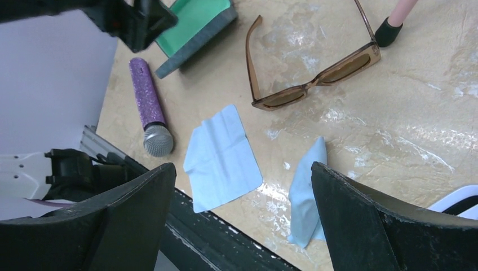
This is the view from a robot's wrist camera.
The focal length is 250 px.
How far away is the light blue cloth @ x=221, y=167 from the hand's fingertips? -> 22.5cm
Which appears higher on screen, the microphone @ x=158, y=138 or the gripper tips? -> the microphone @ x=158, y=138
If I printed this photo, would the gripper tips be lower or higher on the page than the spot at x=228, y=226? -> higher
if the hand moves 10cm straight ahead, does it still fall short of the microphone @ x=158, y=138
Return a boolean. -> true
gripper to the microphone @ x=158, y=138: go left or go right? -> left
